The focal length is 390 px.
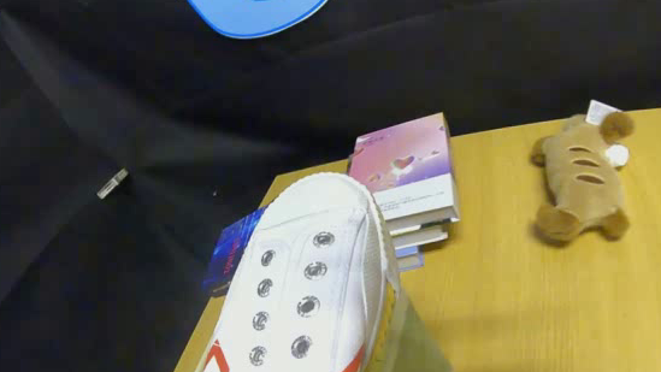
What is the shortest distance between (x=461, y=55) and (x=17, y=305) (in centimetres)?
117.6

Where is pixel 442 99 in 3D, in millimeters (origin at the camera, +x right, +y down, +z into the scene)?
(218, -203, 750)

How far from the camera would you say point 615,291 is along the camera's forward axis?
34.1 centimetres

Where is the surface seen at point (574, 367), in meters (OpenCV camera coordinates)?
(0.247, 0.196, 0.298)

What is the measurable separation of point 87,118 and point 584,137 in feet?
3.740

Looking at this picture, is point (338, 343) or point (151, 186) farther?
point (151, 186)

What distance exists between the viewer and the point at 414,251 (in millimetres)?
518

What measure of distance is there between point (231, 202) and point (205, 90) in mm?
398

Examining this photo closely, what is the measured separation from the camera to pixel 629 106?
61.7 centimetres

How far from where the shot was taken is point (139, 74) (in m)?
0.858

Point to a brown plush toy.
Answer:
(582, 176)

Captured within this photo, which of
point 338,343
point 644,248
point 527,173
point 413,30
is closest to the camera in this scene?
point 338,343

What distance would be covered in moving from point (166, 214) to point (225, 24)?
0.666 meters

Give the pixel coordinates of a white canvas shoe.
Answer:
(295, 330)

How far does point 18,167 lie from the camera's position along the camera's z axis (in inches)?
31.85

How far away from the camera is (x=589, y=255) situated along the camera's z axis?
39.9 cm

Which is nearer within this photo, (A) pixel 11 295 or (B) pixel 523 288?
(B) pixel 523 288

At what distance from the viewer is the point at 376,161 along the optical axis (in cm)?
61.8

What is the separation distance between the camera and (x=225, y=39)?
76.2 cm
